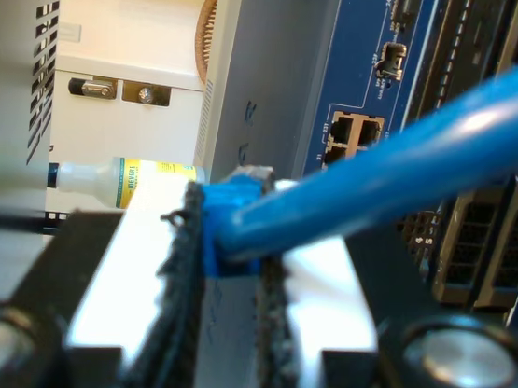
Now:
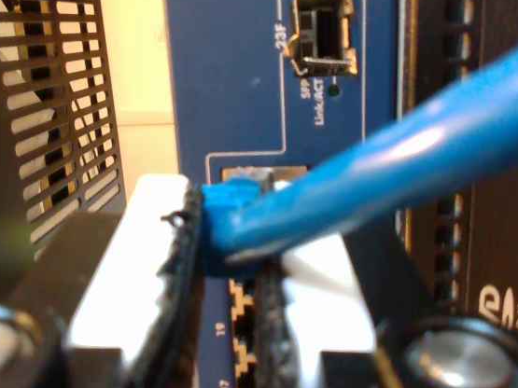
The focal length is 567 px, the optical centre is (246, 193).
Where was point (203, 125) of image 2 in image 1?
[332, 90]
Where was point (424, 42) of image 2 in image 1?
[433, 74]
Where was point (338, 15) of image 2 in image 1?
[398, 55]
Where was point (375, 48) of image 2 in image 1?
[408, 71]
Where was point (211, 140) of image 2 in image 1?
[334, 98]
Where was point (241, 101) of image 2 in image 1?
[351, 83]
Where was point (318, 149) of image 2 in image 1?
[376, 109]
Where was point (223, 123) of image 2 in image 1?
[341, 91]
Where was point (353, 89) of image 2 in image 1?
[396, 86]
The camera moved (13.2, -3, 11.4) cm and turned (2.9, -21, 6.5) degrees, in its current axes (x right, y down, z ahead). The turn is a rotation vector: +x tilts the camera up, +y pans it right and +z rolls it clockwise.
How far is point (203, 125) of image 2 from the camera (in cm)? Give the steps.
Same point in image 1: (332, 90)
Lens distortion: small
With the camera's turn undone = (332, 90) rotated by (-2.9, 21, -6.5) degrees = (553, 85)
Shift in x = 553 - 203 = 350 px
Pixels from centre = 553 - 246 = 307 px
Depth = (focal length * move right - pixels from centre * move ahead) / shift = (567 * 13.2 - 307 * 11.4) / 350 = (7484.4 - 3499.8) / 350 = 3984.6 / 350 = 11.4 cm
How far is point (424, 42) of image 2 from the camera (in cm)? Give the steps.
Same point in image 1: (433, 74)
Lens distortion: small
With the camera's turn undone = (433, 74) rotated by (-2.9, 21, -6.5) degrees = (686, 43)
Shift in x = 686 - 424 = 262 px
Pixels from centre = 686 - 246 = 440 px
Depth = (focal length * move right - pixels from centre * move ahead) / shift = (567 * 13.2 - 440 * 11.4) / 262 = (7484.4 - 5016) / 262 = 2468.4 / 262 = 9.4 cm
